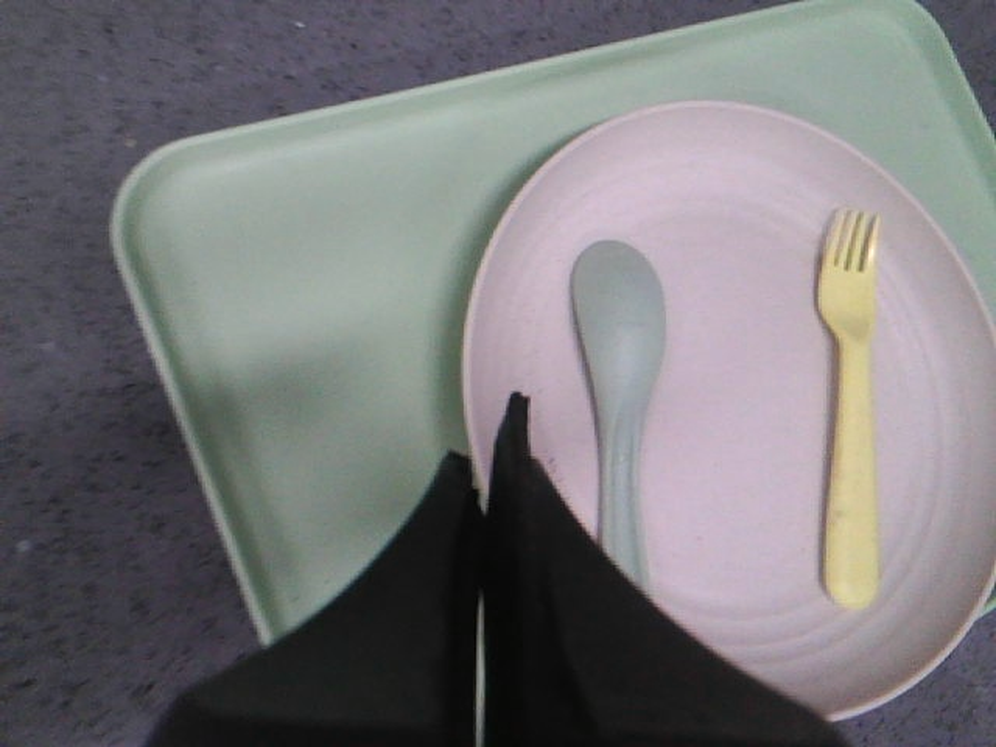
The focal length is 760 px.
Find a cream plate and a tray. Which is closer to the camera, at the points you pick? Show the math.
Cream plate: at (724, 190), depth ~ 31.6 cm
Tray: at (299, 252), depth ~ 26.7 cm
Depths: 26.7 < 31.6
Closer: tray
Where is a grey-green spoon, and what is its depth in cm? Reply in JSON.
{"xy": [617, 294], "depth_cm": 28.0}
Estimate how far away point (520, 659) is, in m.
0.079
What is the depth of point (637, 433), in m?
0.279
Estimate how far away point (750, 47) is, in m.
0.347
